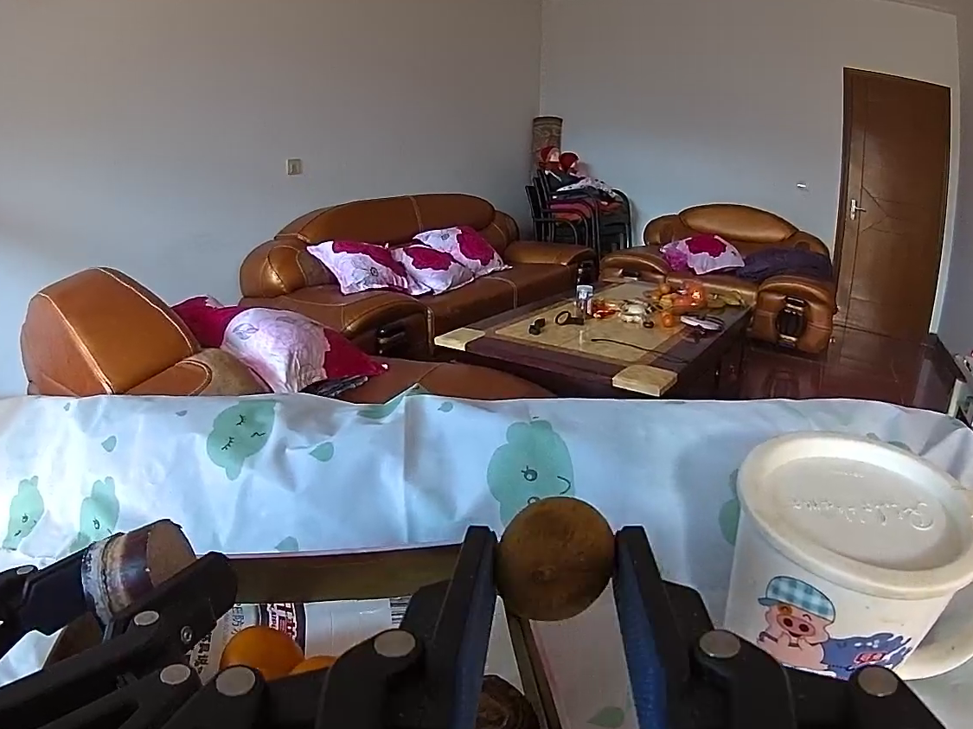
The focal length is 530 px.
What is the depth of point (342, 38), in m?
2.407
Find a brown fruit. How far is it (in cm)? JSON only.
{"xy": [555, 569], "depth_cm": 10.7}
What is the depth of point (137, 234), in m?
1.775
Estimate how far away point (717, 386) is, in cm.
196.8
